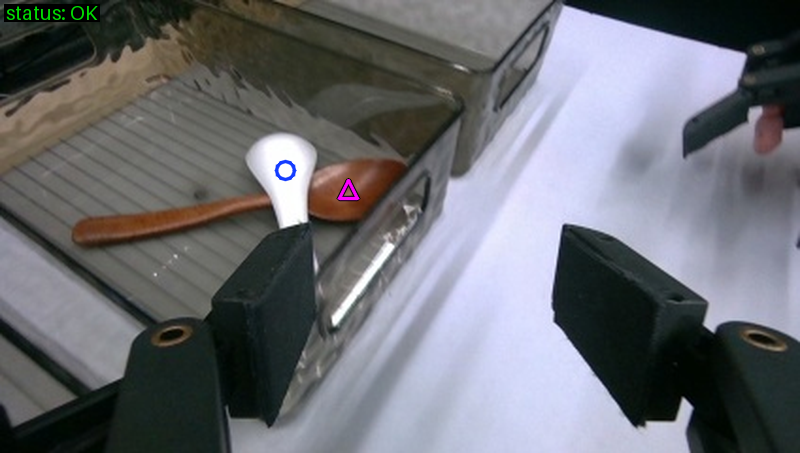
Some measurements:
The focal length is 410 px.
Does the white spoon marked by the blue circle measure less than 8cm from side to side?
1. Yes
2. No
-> 1. Yes
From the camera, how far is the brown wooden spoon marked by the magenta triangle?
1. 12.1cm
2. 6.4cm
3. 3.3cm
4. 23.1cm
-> 4. 23.1cm
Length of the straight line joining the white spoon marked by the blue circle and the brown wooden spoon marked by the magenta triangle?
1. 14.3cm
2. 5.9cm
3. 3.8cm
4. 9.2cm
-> 3. 3.8cm
